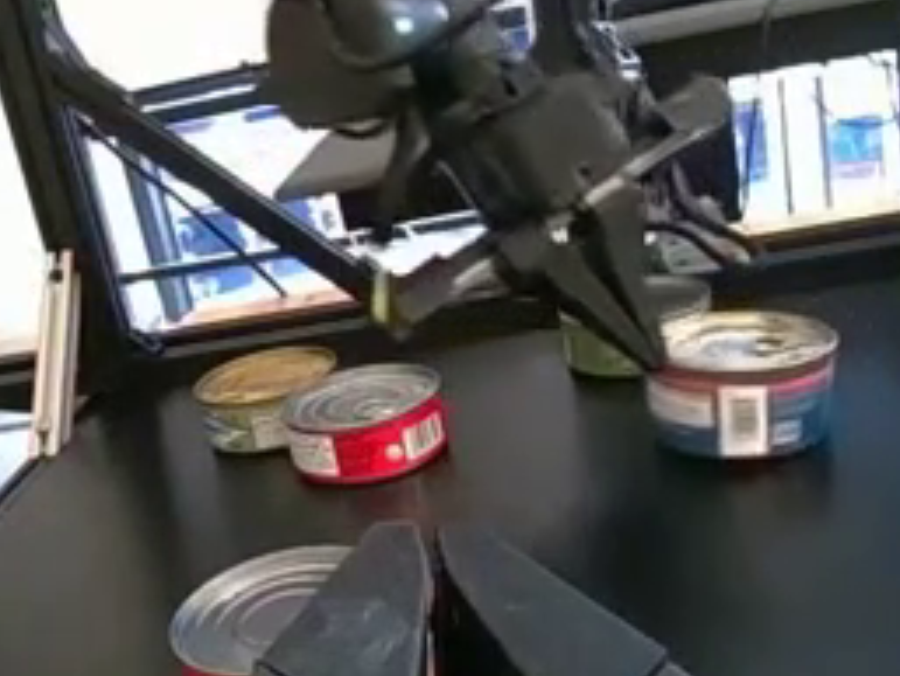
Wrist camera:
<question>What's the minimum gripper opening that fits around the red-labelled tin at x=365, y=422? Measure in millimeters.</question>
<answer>77 millimeters</answer>
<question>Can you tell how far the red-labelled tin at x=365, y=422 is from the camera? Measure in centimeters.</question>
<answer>56.2 centimeters</answer>
